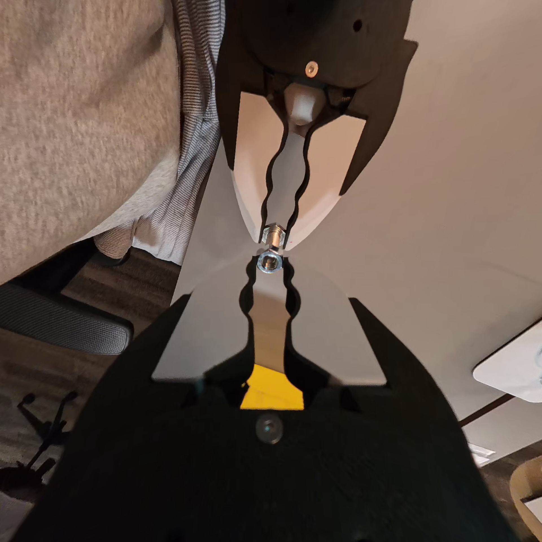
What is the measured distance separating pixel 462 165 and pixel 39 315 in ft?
1.80

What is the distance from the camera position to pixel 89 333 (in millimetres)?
323

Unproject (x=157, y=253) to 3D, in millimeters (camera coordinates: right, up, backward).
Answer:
(-205, 31, -412)

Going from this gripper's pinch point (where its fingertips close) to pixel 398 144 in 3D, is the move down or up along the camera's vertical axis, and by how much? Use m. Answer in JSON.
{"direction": "up", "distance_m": 0.119}

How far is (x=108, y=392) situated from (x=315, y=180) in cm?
13.8

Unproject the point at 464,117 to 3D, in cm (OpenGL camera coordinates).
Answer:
(18.1, 14.4, -21.3)

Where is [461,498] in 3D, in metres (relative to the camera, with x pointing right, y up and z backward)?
(0.036, -0.043, -0.043)

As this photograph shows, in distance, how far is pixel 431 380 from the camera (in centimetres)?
6.5

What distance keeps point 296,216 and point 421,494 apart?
0.445 ft

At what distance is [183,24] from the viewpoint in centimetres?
22.5

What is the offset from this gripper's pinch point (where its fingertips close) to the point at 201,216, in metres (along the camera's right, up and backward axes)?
(-0.083, 0.059, -0.128)

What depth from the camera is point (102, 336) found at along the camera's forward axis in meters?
0.33

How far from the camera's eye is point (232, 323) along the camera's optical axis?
0.08 metres

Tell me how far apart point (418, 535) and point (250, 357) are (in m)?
0.05

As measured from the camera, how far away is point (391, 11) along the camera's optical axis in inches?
3.78

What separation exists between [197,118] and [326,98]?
211 millimetres

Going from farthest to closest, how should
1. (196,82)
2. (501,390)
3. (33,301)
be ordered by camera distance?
(501,390), (33,301), (196,82)

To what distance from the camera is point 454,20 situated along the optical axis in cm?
18.3

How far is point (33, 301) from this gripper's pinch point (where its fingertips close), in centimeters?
35.9

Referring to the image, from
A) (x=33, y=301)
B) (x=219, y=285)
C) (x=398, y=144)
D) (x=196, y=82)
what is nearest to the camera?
(x=219, y=285)

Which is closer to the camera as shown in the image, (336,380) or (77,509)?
(77,509)

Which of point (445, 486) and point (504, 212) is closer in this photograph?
point (445, 486)

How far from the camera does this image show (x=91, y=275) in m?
1.21

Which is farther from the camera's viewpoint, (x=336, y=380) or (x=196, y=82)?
(x=196, y=82)

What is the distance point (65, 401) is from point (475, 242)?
2.52m

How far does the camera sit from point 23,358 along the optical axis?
5.236ft

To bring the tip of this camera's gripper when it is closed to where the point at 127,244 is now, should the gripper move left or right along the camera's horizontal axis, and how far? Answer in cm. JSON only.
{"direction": "left", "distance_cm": 23.0}
